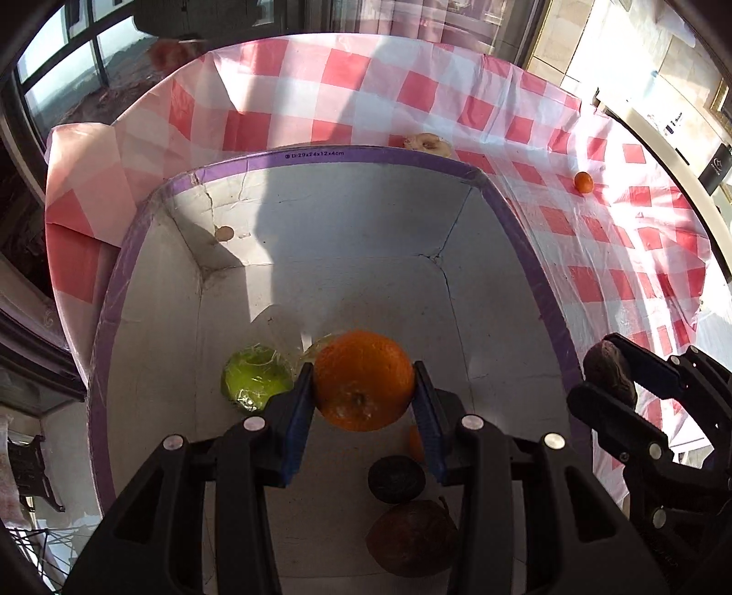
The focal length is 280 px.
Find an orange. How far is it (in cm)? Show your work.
Position in the image: (364, 375)
Edges: (314, 380), (414, 380)
Size in pixels = 414 - 314 = 100 px
True size: about 3.8 cm
Distance from the camera = focal length * true size / size in pixels = 280 * 3.8 / 100 = 10.6 cm
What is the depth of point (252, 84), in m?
0.257
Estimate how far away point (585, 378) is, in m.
0.094
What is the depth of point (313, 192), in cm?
20.2
